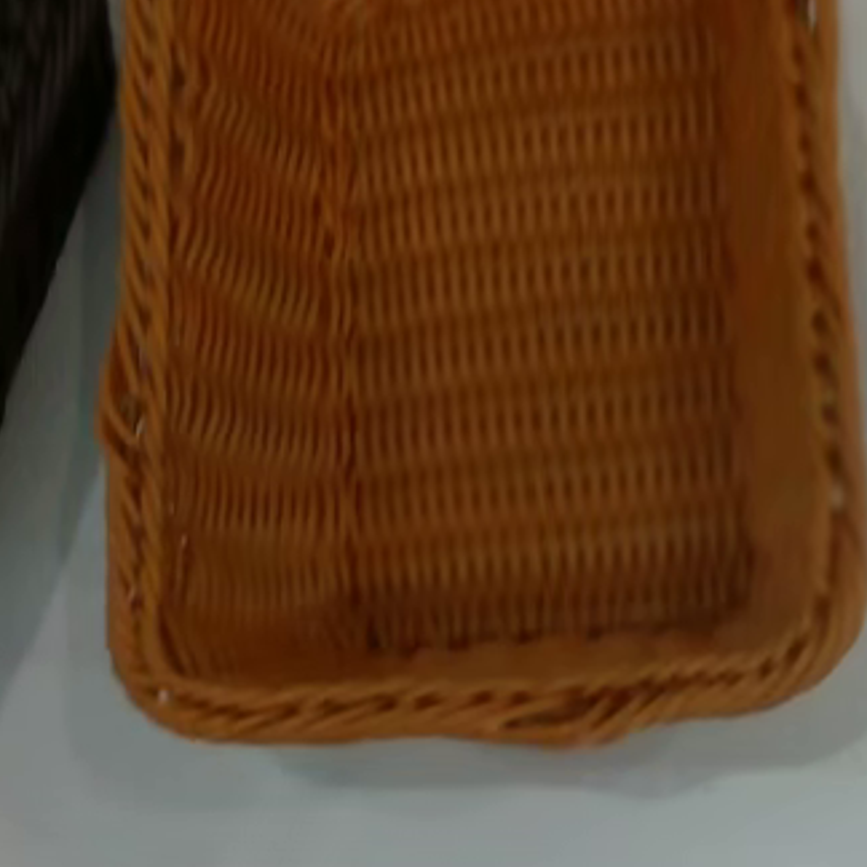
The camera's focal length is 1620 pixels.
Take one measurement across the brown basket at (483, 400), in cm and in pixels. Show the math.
Real size ≈ 20.1 cm
Opposite edges: (116, 337), (852, 337)
Apparent size = 852 − 116 = 736 px
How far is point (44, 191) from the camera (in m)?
0.52
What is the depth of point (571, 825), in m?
0.47
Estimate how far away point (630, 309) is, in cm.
50.7
